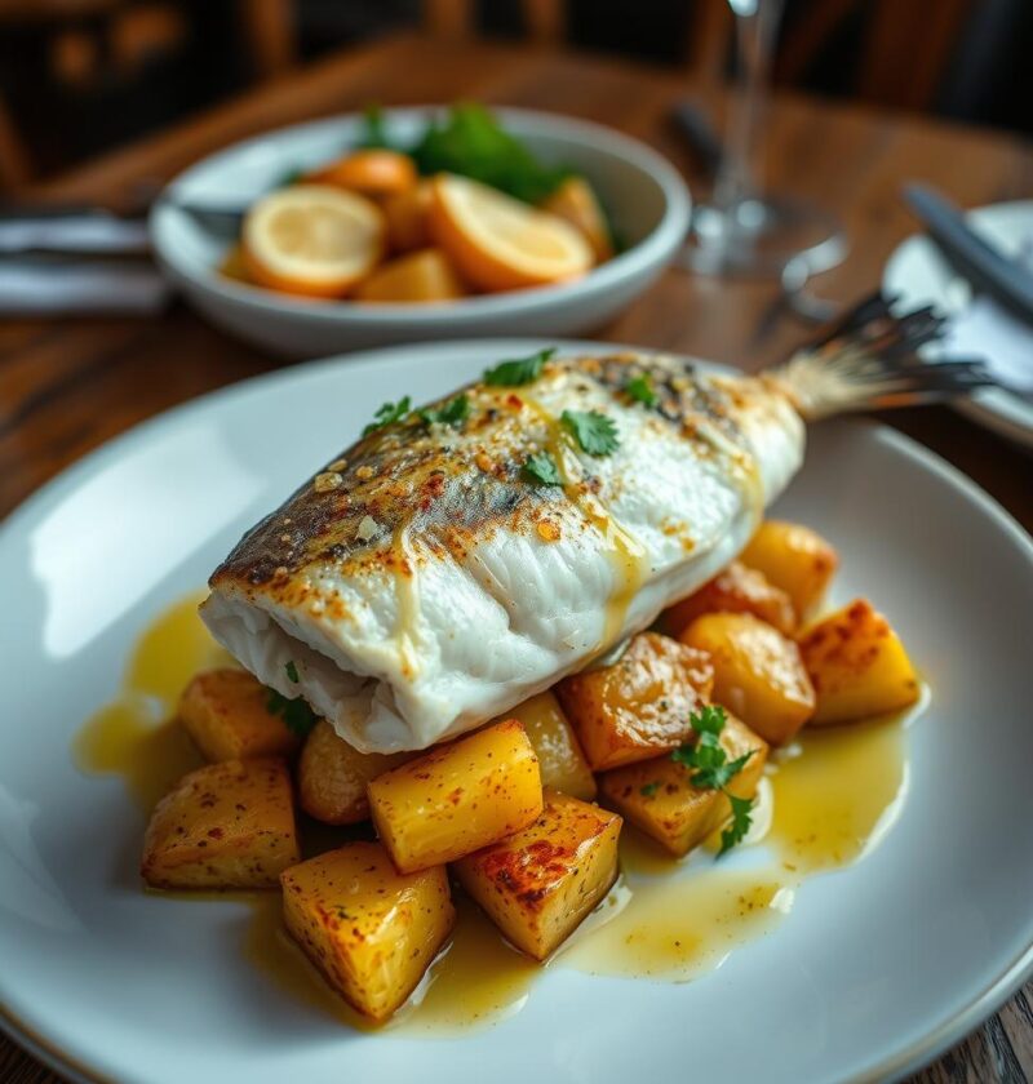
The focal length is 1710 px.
**Question:** width of the roasted potato cube at 368,923? Roughly is fine. Say it as you would aloud.
**Answer:** Three centimetres

**Question:** how far away is the lemon slice at 504,238 from the chopped parsley garnish at 717,771
Roughly is fine. Say it as you would aloud.
**Answer:** Twenty-six centimetres

**Question:** Need depth of the chopped parsley garnish at 717,771 from the camera. Roughly is fine. Say it as you would aloud.
**Answer:** Forty centimetres

**Question:** At what distance from the camera does the lemon slice at 504,238 appear? Roughly is fine. Say it as you would aloud.
**Answer:** Sixty centimetres

**Question:** which is bigger between the lemon slice at 504,238 and the white ceramic bowl
**Answer:** The white ceramic bowl

